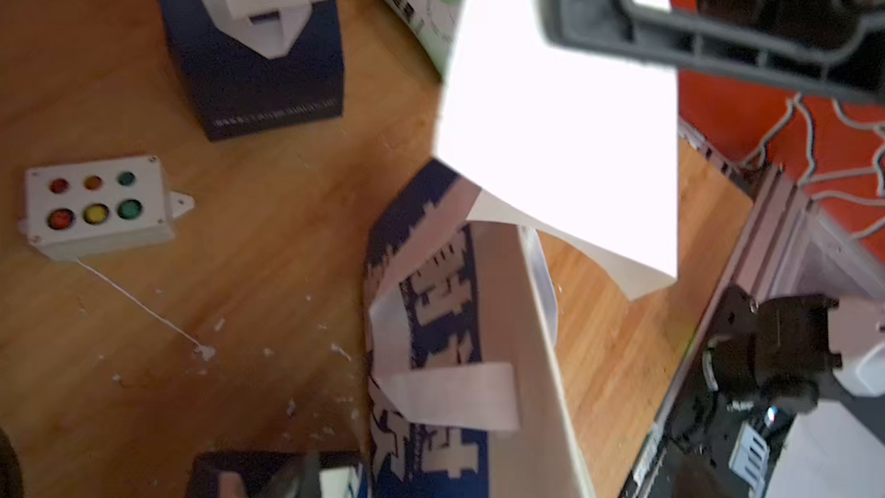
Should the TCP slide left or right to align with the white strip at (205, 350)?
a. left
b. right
a
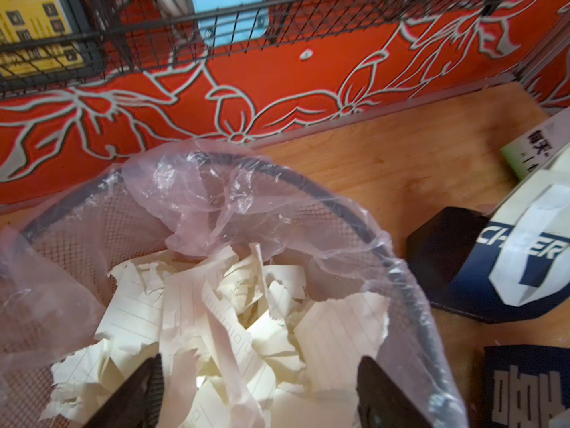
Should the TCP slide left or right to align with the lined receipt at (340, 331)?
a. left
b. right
b
